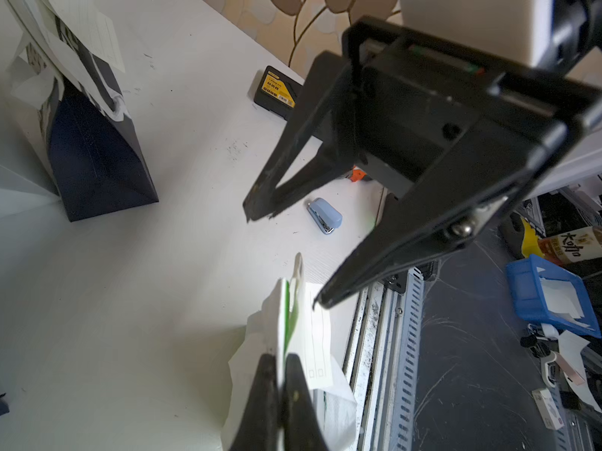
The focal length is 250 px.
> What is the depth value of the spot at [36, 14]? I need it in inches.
The z-distance from the camera to the spot at [36, 14] is 5.4 in.
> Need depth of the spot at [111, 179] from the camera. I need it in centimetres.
The spot at [111, 179] lies at roughly 26.5 cm from the camera.
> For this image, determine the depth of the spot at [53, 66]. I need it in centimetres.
The range from the camera to the spot at [53, 66] is 14.7 cm.
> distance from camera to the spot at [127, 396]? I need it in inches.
The camera is separated from the spot at [127, 396] by 9.7 in.
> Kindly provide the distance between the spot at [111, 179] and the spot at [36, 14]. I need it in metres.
Between the spot at [111, 179] and the spot at [36, 14], the distance is 0.157 m.
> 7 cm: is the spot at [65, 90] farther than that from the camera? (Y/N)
Y
